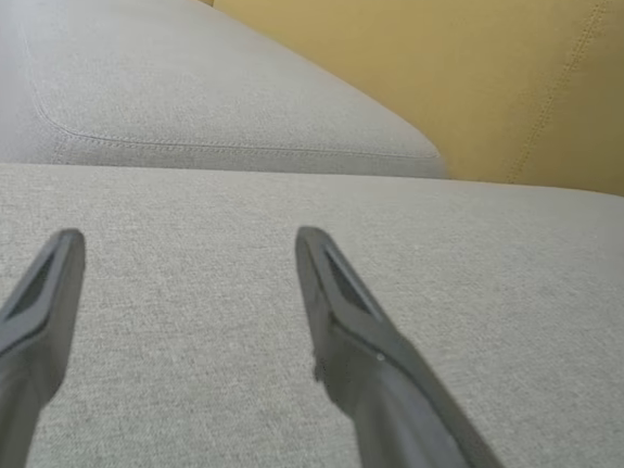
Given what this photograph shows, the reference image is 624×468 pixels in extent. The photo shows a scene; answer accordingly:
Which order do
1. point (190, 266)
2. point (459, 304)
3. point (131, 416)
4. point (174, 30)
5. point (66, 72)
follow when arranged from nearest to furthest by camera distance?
point (131, 416) < point (190, 266) < point (459, 304) < point (66, 72) < point (174, 30)

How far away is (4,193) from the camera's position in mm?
273

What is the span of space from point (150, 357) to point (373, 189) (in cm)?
28.2

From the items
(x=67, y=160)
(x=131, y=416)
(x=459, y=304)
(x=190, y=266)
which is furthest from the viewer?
(x=67, y=160)

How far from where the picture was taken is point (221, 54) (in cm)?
75.8

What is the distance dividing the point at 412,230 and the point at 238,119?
0.288 metres

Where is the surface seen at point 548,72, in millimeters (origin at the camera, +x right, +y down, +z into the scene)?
(286, -201, 717)

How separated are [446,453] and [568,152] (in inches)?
30.37

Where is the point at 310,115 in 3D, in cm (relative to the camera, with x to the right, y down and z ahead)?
(-0.2, -14.5, 65.7)

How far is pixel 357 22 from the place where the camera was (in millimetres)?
981

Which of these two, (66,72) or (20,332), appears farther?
(66,72)

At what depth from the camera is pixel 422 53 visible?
2.814ft

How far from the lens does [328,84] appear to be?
2.692ft

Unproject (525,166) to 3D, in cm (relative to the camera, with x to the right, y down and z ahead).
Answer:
(27.3, -9.0, 76.4)

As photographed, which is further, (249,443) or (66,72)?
(66,72)

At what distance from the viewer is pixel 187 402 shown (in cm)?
18.6

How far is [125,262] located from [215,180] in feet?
0.484

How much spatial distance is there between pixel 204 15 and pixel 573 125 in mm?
721

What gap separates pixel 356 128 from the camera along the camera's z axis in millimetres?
683

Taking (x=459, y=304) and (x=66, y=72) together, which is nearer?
(x=459, y=304)

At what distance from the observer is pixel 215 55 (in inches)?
28.98

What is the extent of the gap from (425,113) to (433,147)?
97mm

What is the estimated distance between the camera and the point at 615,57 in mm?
704
